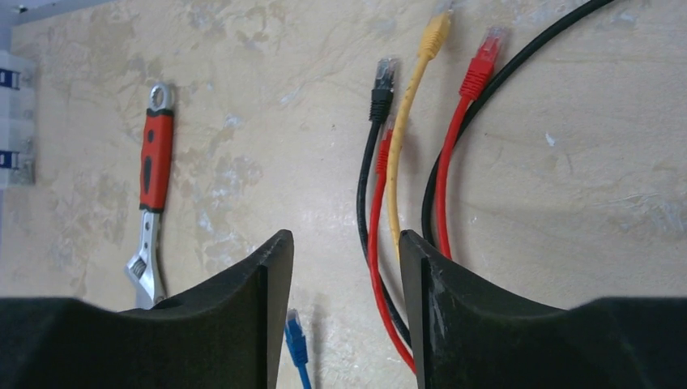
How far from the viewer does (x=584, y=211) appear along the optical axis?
0.19 metres

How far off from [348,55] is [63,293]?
0.53 meters

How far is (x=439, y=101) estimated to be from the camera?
22.8 centimetres

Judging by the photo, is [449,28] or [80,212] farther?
[80,212]

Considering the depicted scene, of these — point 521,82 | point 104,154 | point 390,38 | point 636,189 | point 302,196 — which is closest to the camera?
point 636,189

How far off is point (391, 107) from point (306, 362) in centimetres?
20.1

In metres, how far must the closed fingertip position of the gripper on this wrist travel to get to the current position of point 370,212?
0.09

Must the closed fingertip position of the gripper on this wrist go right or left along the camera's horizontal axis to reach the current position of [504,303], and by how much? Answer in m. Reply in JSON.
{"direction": "right", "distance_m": 0.034}

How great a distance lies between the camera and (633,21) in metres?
0.18

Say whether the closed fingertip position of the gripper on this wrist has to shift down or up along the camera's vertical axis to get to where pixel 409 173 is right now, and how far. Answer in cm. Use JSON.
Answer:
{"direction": "up", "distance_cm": 4.4}

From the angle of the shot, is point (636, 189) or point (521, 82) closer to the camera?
point (636, 189)

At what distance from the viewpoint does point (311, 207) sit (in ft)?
0.92

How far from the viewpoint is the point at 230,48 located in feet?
1.07

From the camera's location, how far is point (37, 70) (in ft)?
1.76

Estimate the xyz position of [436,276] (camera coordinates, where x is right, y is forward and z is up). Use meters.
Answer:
(0.023, 0.093, -0.020)

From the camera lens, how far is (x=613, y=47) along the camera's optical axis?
182mm

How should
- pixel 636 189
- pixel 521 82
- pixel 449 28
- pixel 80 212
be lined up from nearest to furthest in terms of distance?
pixel 636 189
pixel 521 82
pixel 449 28
pixel 80 212

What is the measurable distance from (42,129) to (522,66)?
65.4 cm

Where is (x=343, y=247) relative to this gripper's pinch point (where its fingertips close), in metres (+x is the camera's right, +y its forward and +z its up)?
(-0.003, 0.116, -0.010)

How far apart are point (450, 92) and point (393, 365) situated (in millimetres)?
188

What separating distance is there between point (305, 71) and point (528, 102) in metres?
0.17

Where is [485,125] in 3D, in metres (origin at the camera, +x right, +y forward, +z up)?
(0.083, 0.214, 0.045)

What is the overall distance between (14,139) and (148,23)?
317 mm

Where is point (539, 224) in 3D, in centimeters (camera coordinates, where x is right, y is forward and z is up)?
(10.8, 20.0, -1.5)

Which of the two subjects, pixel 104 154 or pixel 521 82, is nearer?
pixel 521 82

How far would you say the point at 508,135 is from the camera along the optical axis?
208 mm

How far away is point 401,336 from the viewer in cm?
23.6
